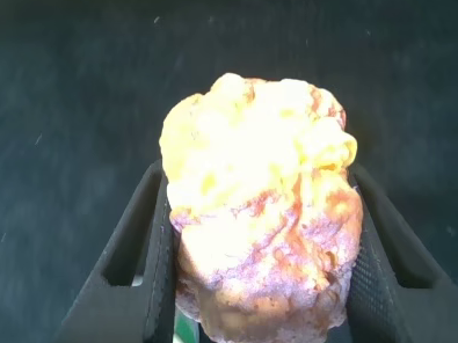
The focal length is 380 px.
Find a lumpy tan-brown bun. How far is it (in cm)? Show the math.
Pixel: (260, 148)
Edge pixels: (171, 220), (360, 204)
Apparent size = √((360 − 171)² + (220 − 204)²) = 190 px
Real size ≈ 4.7 cm
Distance from the camera = focal length × real size / apparent size = 380 × 4.7 / 190 = 9.4 cm
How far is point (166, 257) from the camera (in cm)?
8.9
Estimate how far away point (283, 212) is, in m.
0.087
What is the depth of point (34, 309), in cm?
20.3
